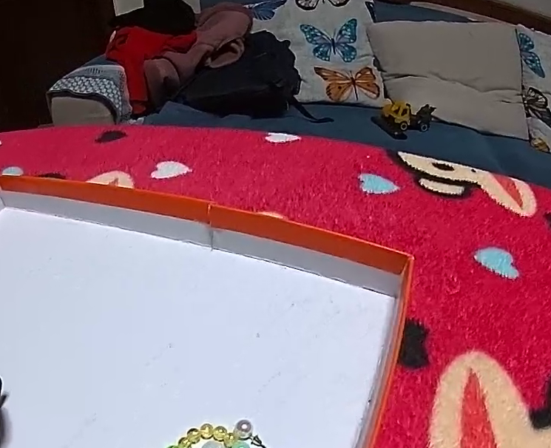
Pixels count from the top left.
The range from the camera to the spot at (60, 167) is 15.0 inches.
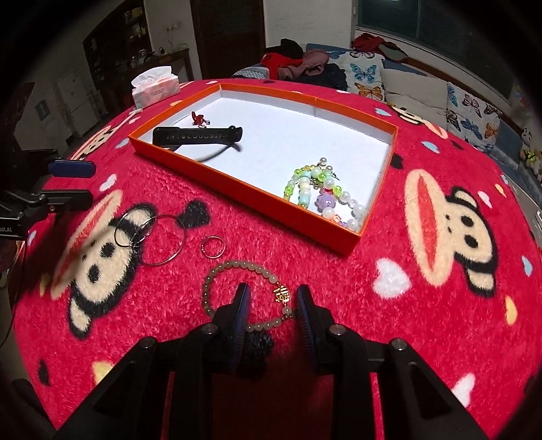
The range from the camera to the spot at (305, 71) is 43.7 inches.
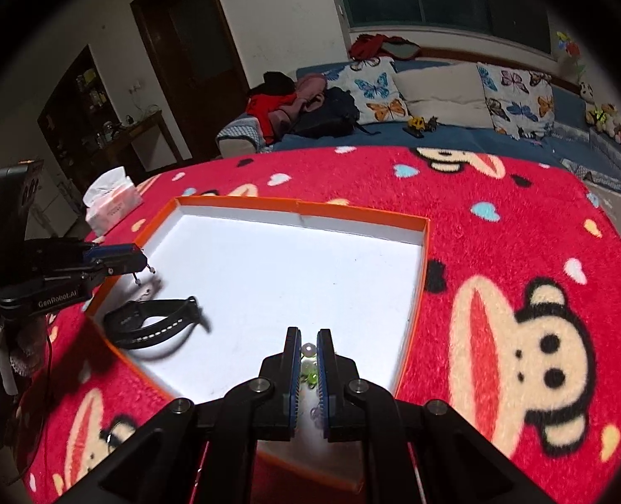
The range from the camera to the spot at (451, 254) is 7.5 inches.
